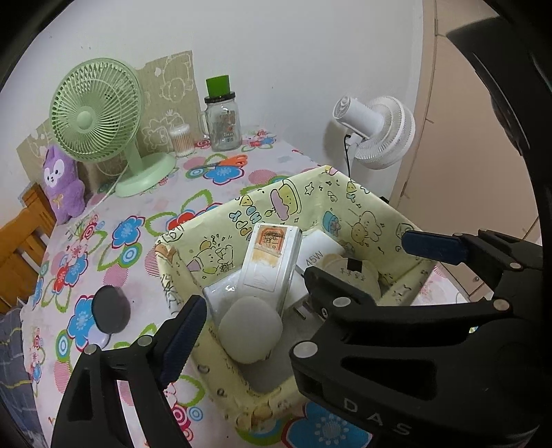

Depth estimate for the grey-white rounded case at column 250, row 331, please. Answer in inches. 5.8 inches.
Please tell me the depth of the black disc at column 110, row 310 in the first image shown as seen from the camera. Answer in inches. 7.6 inches.
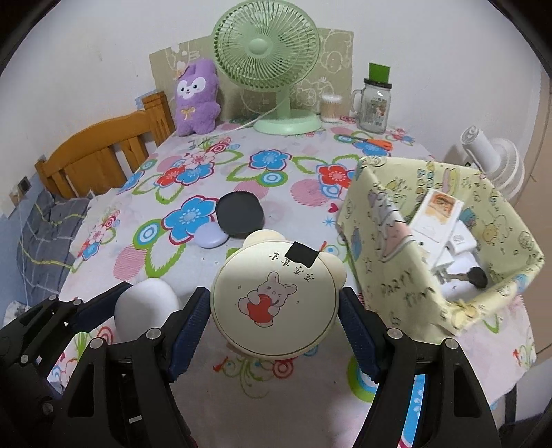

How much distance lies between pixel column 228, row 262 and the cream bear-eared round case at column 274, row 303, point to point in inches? 1.5 inches.
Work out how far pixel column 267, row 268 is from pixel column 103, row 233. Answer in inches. 12.6 inches.
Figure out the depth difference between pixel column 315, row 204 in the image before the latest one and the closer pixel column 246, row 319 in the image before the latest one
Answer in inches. 3.6 inches.
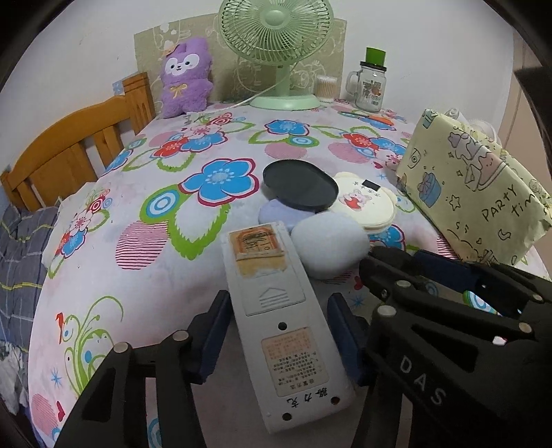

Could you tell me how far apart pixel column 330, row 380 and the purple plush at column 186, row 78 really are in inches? 22.3 inches.
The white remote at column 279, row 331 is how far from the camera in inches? 3.7 inches.
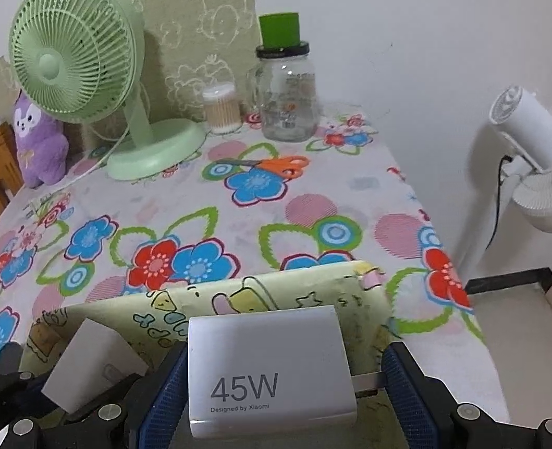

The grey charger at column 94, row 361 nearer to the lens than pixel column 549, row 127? Yes.
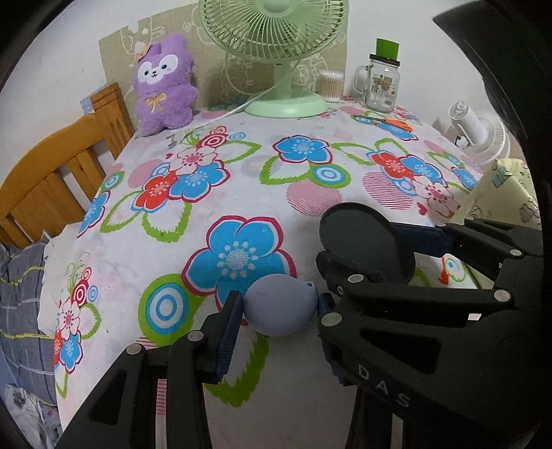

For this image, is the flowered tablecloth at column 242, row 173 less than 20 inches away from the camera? Yes.
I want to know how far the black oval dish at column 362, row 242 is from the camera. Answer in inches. 5.2 inches.
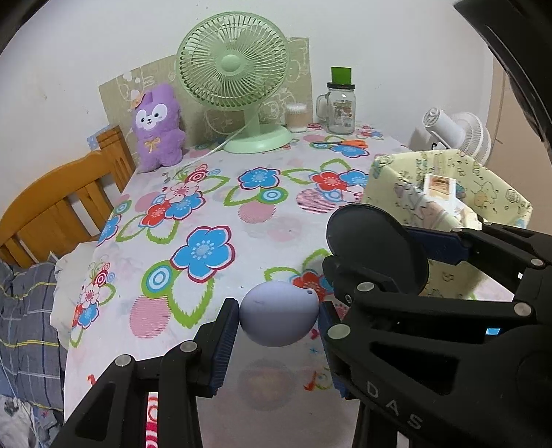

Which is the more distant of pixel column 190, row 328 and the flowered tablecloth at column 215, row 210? The flowered tablecloth at column 215, row 210.
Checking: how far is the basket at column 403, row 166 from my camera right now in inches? 8.7 inches.
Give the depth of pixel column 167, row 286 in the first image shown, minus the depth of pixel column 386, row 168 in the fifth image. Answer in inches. -4.2 inches.
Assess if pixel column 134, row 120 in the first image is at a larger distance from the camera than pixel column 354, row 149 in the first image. No.
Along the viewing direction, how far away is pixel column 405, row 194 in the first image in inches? 44.5 inches.
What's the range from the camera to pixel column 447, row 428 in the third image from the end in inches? 2.3 inches.
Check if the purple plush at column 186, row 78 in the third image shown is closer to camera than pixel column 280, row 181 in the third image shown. No.
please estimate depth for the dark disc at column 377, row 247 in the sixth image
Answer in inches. 4.8 inches.
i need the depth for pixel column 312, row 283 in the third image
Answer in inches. 5.3 inches.
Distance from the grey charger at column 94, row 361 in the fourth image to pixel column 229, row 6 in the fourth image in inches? 20.9 inches.
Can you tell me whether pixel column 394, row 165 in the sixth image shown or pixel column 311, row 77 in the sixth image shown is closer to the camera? Pixel column 394, row 165 in the sixth image shown.
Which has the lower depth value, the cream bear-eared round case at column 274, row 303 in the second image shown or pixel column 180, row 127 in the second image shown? The cream bear-eared round case at column 274, row 303 in the second image shown.
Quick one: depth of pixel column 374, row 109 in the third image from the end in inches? 22.4 inches.
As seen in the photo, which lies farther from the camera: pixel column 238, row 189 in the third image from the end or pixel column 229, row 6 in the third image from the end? Pixel column 229, row 6 in the third image from the end.
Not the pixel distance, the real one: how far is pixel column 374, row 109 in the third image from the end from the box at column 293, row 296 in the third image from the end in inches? 20.3 inches.
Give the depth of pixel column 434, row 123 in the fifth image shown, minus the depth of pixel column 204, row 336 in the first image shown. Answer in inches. 17.7 inches.
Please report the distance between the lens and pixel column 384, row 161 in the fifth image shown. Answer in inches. 9.6 inches.
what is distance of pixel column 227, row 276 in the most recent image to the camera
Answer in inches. 9.4 inches.
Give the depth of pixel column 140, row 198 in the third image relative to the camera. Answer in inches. 7.6 inches.
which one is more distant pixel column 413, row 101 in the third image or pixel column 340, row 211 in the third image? Pixel column 413, row 101 in the third image.
